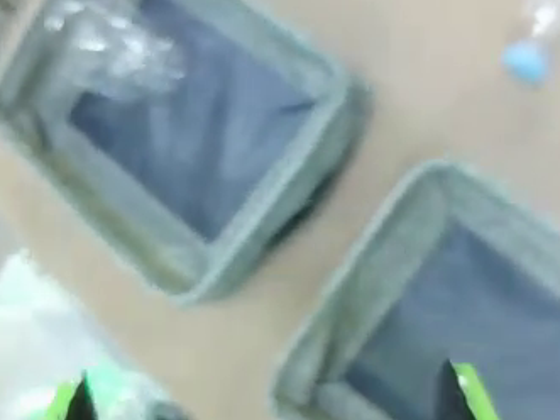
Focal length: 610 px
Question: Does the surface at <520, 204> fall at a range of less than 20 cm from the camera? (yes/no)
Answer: no

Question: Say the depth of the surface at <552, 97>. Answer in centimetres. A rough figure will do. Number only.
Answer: 44

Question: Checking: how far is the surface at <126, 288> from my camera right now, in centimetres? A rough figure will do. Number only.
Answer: 56

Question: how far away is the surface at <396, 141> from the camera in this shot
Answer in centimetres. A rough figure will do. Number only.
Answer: 48

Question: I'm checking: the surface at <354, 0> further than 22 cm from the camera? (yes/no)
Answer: yes

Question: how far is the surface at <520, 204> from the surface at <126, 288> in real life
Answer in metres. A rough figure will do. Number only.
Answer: 0.36

